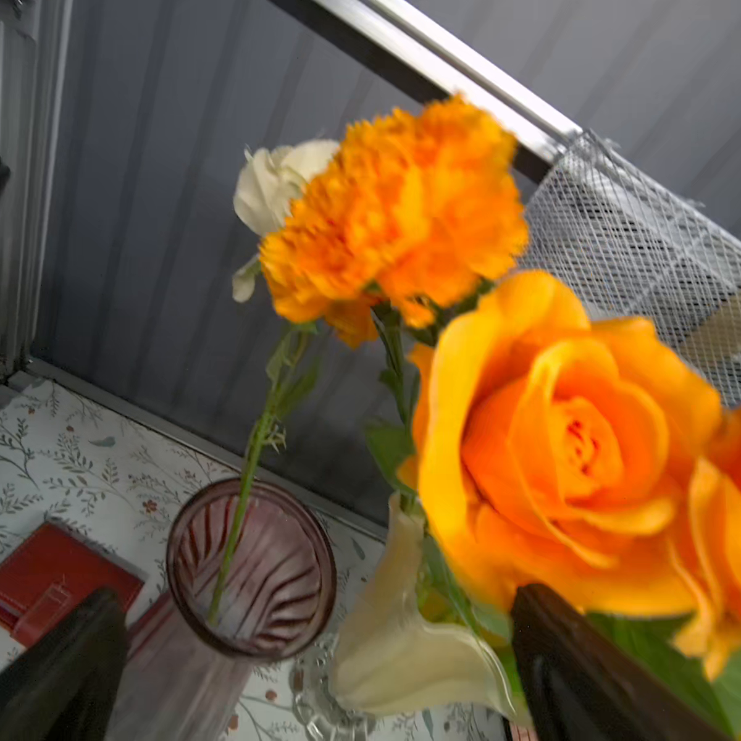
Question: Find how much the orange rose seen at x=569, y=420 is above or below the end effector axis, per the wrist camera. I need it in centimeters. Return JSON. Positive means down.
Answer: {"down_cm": -3.8}

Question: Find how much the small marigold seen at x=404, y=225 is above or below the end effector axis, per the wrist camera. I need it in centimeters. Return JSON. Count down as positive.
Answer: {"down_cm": -7.2}

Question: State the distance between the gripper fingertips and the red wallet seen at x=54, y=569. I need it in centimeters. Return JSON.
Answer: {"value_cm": 34.8}

